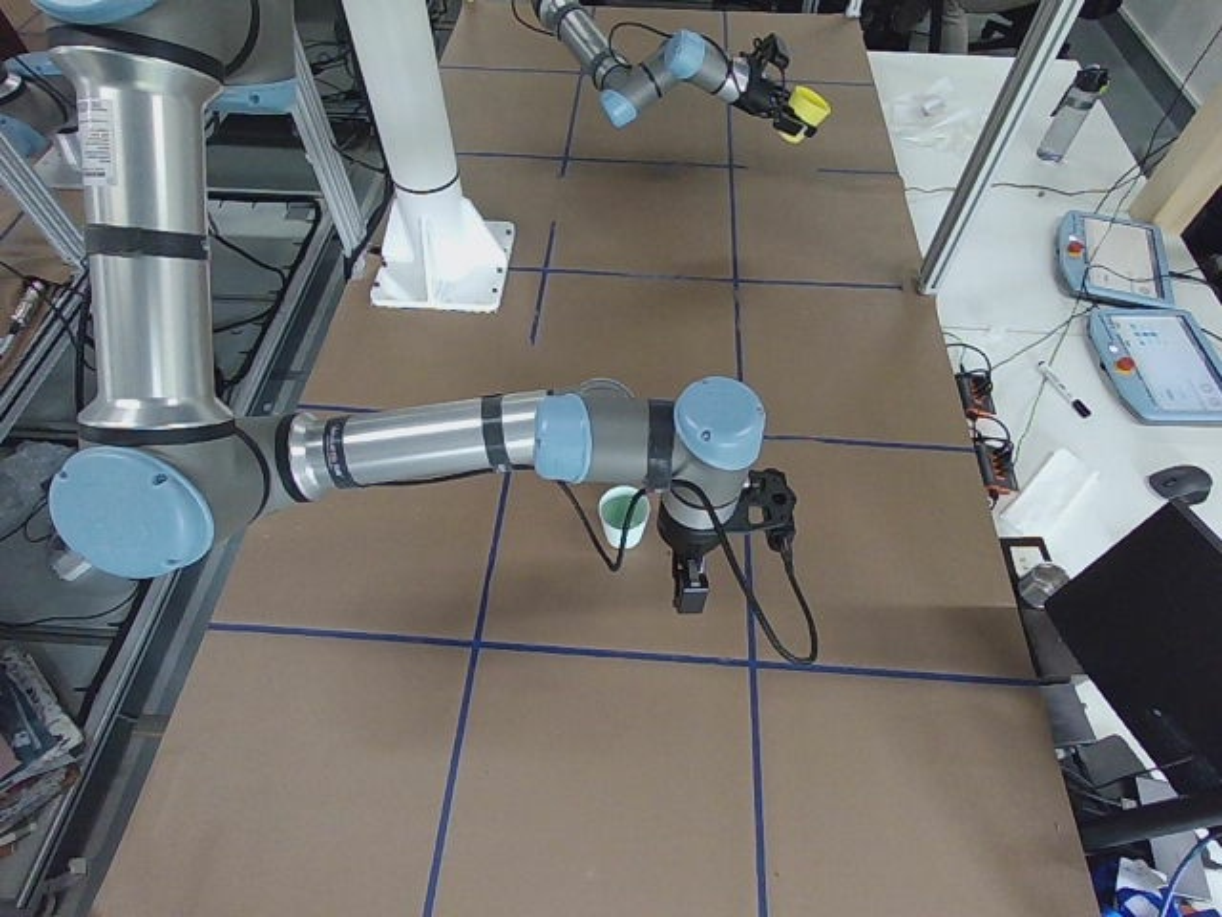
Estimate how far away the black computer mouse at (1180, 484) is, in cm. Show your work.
Real size ≈ 10.2 cm
Edges: (1150, 484), (1209, 484)
Apparent size = 1209 - 1150 = 59 px
Focal length ≈ 710 px
Depth = focal length × real size / apparent size = 710 × 10.2 / 59 = 122.7 cm
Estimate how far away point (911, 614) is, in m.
1.050
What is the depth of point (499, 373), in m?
1.317
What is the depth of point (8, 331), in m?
1.395
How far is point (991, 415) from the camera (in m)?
1.380
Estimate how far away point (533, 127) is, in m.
1.782
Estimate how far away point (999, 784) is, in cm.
91.4
